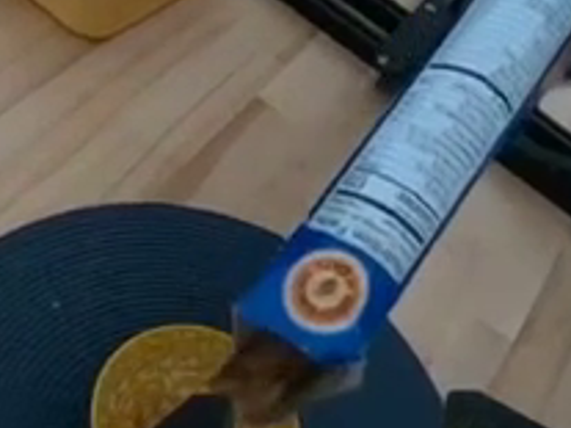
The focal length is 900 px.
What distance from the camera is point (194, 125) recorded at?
2.290 ft

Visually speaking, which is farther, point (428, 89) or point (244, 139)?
point (244, 139)

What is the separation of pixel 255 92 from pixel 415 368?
0.264 m

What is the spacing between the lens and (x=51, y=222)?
59.4cm

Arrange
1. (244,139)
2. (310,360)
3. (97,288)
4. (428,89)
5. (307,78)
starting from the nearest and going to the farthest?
(310,360)
(428,89)
(97,288)
(244,139)
(307,78)

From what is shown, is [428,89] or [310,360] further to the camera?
[428,89]

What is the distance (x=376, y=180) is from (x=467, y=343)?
38.1 cm

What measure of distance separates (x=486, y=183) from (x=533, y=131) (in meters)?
0.081

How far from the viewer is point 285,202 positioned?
68.7 centimetres

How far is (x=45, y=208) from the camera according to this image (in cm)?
60.1

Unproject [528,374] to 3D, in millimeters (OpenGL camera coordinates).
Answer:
(185, -123, -679)

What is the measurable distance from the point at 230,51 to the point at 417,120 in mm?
449

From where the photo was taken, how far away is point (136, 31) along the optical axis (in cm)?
73.3

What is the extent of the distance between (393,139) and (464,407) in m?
0.238

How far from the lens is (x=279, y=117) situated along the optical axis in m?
0.737

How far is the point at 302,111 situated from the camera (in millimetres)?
752

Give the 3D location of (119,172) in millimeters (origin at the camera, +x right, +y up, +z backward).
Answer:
(-119, 29, -644)

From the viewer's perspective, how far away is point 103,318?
0.567 meters

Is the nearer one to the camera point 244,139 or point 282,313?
point 282,313

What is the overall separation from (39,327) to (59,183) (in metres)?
0.116

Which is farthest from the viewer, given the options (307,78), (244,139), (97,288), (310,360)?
(307,78)

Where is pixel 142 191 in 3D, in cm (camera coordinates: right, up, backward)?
(-10.3, 1.5, -64.0)

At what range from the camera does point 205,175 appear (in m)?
0.672
